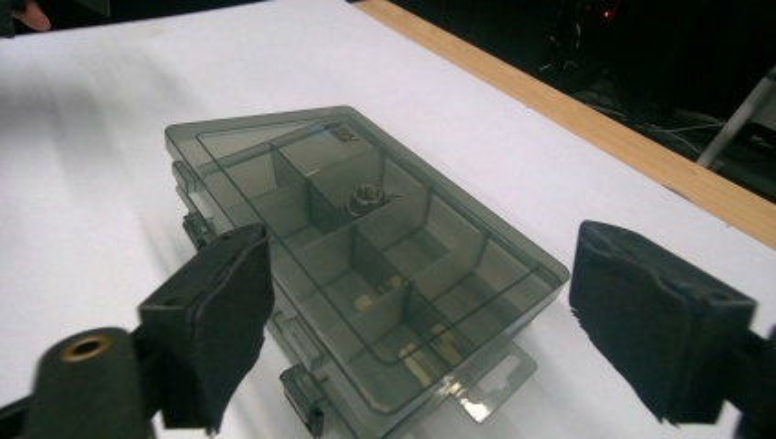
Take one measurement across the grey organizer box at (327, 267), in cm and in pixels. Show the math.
Physical span ~ 21.9 cm
Edges: (168, 147), (503, 399)
Span in pixels = sqrt((503 - 168)**2 + (399 - 147)**2) = 419 px
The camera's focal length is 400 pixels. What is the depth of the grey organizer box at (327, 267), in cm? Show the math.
Distance from the camera = focal length * physical span / span in pixels = 400 * 21.9 / 419 = 20.9 cm
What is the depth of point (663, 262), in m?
0.071
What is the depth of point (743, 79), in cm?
136.5
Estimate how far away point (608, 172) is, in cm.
33.9
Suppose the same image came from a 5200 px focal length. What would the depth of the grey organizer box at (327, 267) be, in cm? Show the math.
Distance from the camera = focal length * physical span / span in pixels = 5200 * 21.9 / 419 = 271.8 cm
